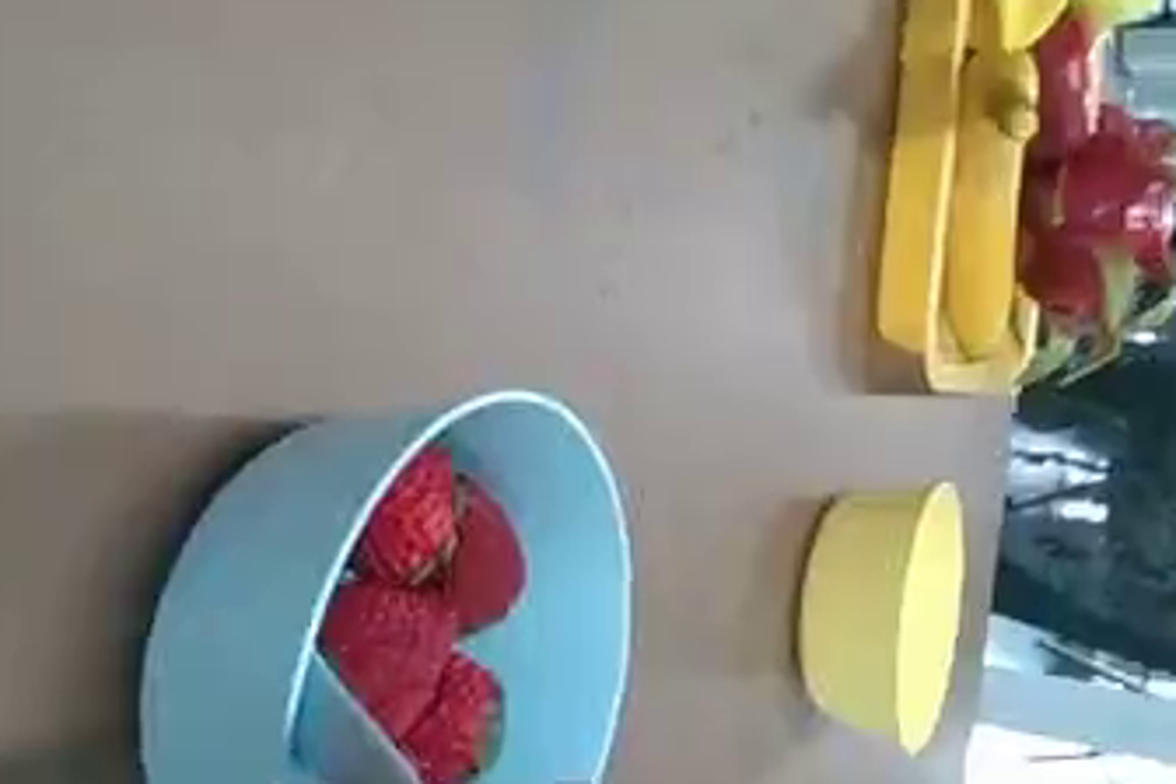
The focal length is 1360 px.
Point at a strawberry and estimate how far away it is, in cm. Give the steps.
Pixel: (404, 544)
Opposite edges: (385, 579), (451, 463)
Span in the image = sqrt((451 - 385)^2 + (579 - 463)^2) = 133 px
Real span ≈ 2.7 cm
Distance = focal length * real span / span in the image = 1360 * 2.7 / 133 = 27.6 cm
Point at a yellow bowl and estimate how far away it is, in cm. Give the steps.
Pixel: (883, 572)
Opposite edges: (864, 731), (894, 495)
Span in the image = sqrt((894 - 864)^2 + (731 - 495)^2) = 238 px
Real span ≈ 10.0 cm
Distance = focal length * real span / span in the image = 1360 * 10.0 / 238 = 57.1 cm
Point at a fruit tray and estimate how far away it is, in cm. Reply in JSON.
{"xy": [953, 183], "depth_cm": 65.2}
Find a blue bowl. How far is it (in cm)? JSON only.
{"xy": [246, 712], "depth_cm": 21.3}
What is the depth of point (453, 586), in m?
0.278
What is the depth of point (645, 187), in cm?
40.9
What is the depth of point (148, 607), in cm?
24.7
